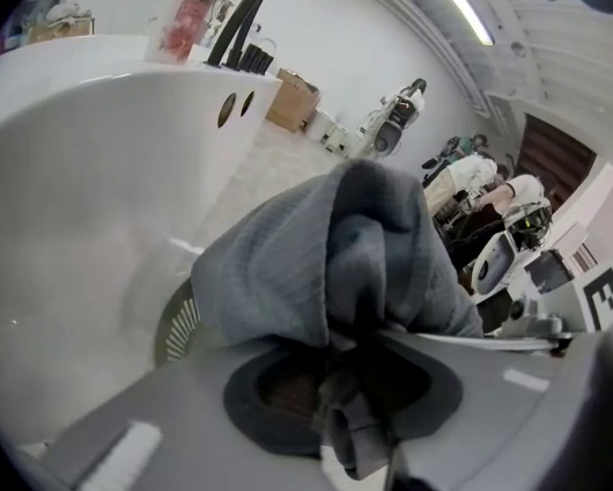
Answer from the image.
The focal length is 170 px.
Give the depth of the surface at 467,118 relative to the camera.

It's 211.6 centimeters away.

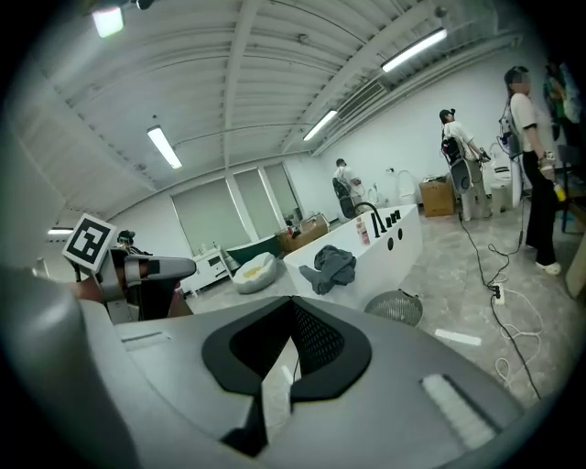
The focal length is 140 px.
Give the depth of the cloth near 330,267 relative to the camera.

It's 67.4 centimeters away.

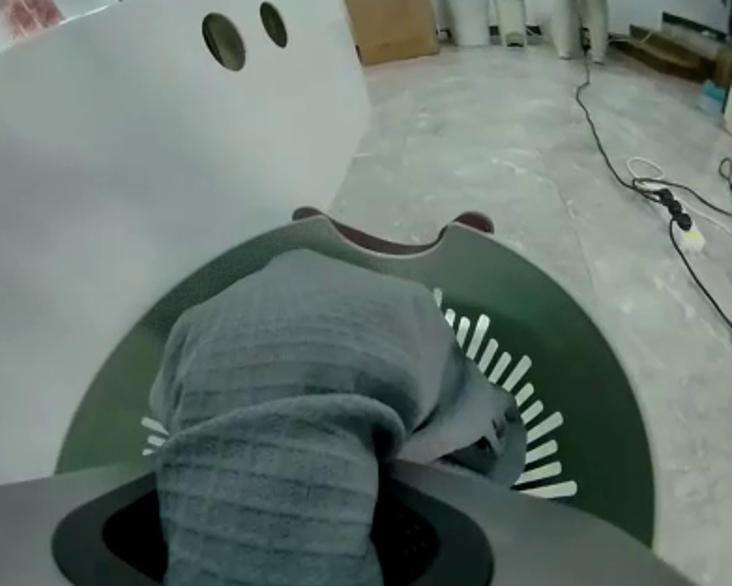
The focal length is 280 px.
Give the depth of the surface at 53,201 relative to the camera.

It's 15.1 centimeters away.

